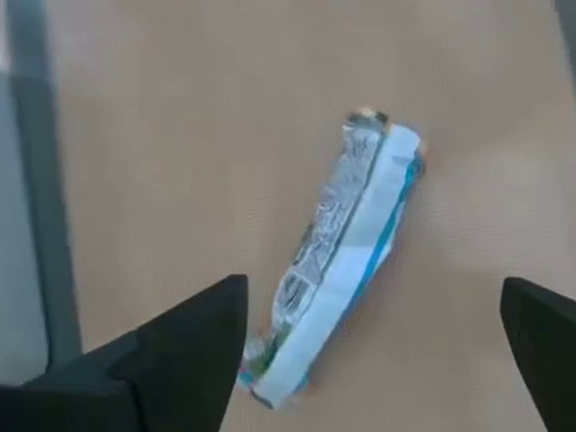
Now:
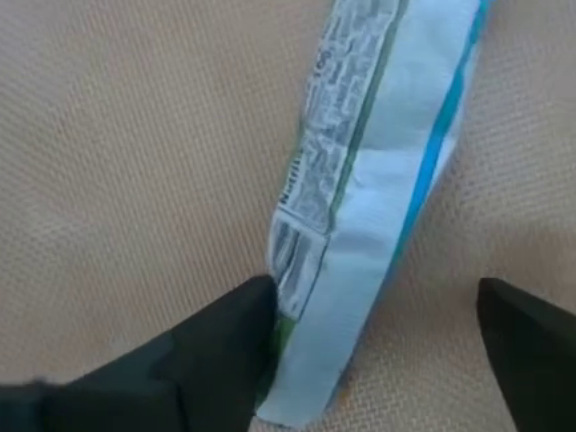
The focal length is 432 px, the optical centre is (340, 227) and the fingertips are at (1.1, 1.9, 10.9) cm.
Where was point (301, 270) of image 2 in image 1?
[301, 299]
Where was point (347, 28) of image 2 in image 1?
[338, 182]
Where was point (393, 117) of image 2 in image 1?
[359, 232]
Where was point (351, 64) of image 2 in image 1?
[340, 205]
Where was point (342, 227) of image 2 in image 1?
[327, 281]
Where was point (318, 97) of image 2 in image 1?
[322, 216]
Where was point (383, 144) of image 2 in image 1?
[353, 244]
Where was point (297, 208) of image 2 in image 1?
[303, 268]
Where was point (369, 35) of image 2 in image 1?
[350, 192]
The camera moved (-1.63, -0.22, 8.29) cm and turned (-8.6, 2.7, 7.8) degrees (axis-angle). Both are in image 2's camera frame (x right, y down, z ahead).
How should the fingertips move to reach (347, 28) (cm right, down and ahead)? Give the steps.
In image 1: (338, 182)
Lens distortion: small
With the camera's turn undone = (338, 182) rotated by (8.6, -2.7, -7.8) degrees = (307, 117)
Parallax in y = 117 - 28 = 89 px
Pixels from centre = 117 - 227 = -110 px
Depth = (focal length × move down - pixels from centre × move ahead) / parallax = (432 × (-0.22) - (-110) × 8.29) / 89 = (-95.04 - (-911.9)) / 89 = 816.86 / 89 = 9.2 cm
Right of the camera = (x - centre x) × depth / focal length = (347 - 340) × 9.2 / 432 = 0.1 cm
Down from the camera = (y - centre y) × depth / focal length = (28 - 227) × 9.2 / 432 = -4.2 cm
From the fingertips = (right, down, depth) - fingertips = (0.1, -4.2, 9.2) - (1.1, 1.9, 10.9) = (-1.0, -6.1, -1.7) cm
Between the fingers? no
